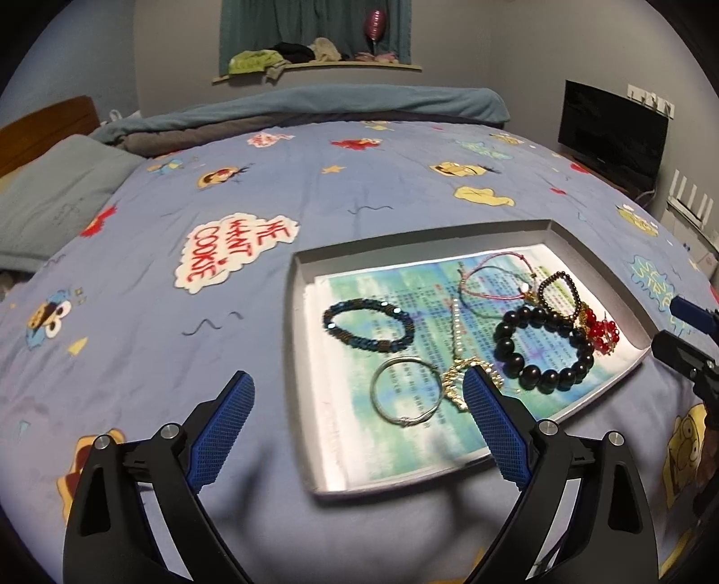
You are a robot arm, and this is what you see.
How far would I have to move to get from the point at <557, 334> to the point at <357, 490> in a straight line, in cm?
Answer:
approximately 19.6 cm
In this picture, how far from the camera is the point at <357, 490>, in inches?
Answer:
approximately 3.8 in
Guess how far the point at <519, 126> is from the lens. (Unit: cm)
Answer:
approximately 153.6 cm
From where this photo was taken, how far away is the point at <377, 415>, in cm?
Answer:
approximately 15.6 cm
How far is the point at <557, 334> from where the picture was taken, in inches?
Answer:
approximately 7.4 in
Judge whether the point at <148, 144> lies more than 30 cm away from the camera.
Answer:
yep
